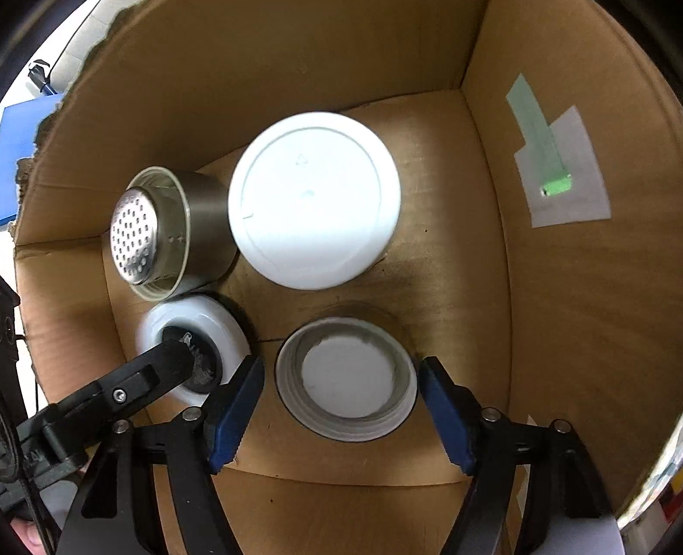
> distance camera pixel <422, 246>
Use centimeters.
Around 11.8 centimeters
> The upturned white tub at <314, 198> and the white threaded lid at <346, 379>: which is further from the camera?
The white threaded lid
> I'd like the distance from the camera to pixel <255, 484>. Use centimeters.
Around 15.8 centimeters
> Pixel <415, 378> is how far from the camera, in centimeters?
Around 10.2 centimeters
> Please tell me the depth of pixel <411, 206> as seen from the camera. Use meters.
Around 0.116 meters
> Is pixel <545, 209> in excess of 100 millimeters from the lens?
No
